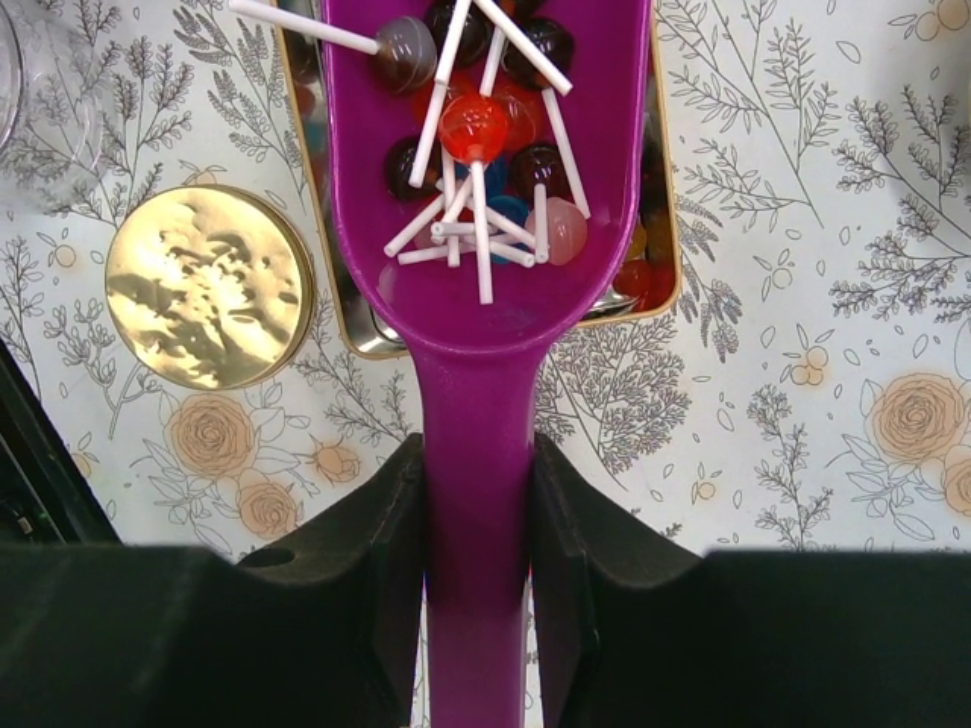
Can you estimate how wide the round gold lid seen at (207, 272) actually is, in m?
0.08 meters, roughly.

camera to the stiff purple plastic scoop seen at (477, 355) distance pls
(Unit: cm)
Close to 11 centimeters.

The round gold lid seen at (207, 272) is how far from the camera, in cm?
24 centimeters from the camera.

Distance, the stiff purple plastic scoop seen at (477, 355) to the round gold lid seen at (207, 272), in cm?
It's about 17 centimeters.

